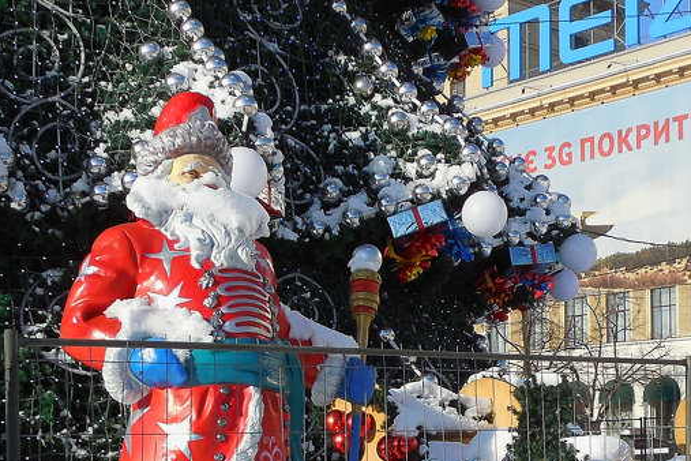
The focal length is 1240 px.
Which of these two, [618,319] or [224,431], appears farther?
[618,319]

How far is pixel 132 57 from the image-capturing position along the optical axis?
6.31 metres

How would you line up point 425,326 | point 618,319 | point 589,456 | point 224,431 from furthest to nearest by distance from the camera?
point 618,319, point 425,326, point 589,456, point 224,431

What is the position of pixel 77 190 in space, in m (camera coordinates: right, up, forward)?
(-1.30, 0.19, 5.95)

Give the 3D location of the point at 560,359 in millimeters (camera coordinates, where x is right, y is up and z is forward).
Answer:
(791, -475, 4548)

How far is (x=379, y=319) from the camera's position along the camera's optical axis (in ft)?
22.9

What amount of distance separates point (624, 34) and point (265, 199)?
38.0 metres

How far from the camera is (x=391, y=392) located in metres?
6.05

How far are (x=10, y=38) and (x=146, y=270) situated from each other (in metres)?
1.81

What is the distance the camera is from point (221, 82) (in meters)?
5.94

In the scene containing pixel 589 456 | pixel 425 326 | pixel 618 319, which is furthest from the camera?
pixel 618 319

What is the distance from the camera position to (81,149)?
6.11 m

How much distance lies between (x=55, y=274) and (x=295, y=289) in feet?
4.58

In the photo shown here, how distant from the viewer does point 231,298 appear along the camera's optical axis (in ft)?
16.2

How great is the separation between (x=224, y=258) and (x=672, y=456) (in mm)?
2650

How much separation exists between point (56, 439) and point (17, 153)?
139 cm

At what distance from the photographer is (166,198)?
503cm

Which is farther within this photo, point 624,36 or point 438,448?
point 624,36

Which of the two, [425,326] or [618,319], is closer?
[425,326]

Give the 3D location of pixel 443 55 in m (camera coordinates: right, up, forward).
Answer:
(0.69, 1.24, 8.88)

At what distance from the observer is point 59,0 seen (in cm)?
629

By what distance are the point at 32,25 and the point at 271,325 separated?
219 centimetres

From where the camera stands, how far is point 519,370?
565 cm
